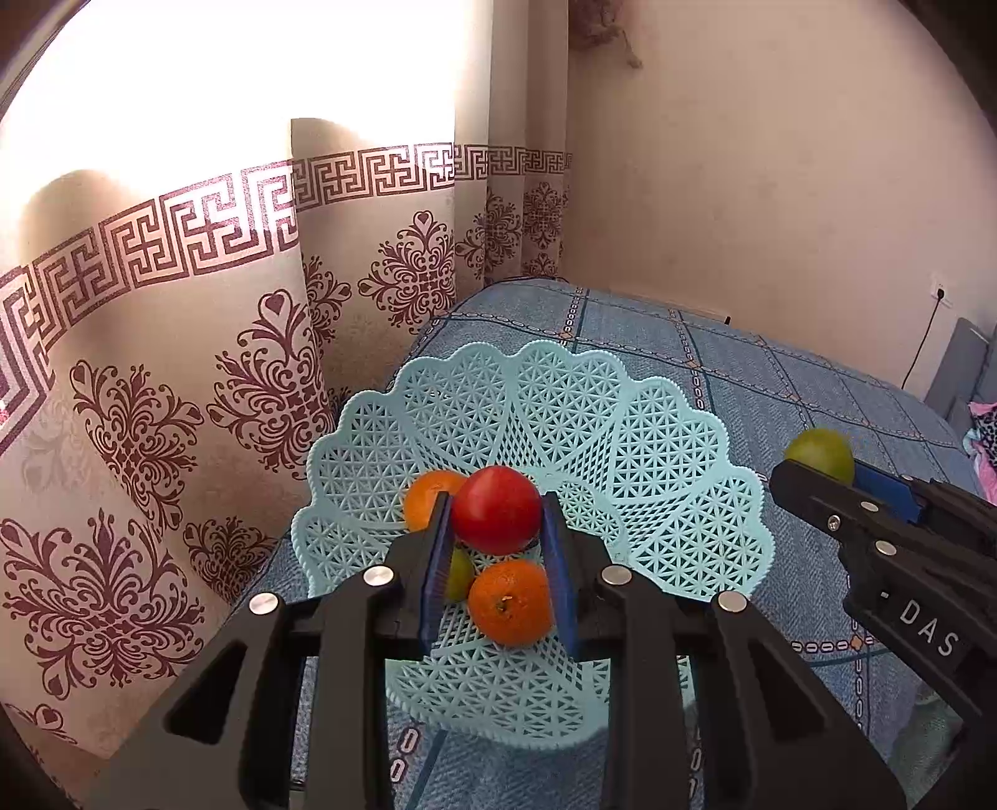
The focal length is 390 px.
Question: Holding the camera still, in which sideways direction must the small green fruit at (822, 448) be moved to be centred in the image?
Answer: left

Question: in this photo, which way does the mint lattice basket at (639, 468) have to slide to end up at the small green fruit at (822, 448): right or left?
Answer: right

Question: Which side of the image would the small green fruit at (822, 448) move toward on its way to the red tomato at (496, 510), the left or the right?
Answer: left

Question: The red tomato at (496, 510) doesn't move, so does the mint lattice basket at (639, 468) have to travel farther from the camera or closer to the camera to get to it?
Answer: closer

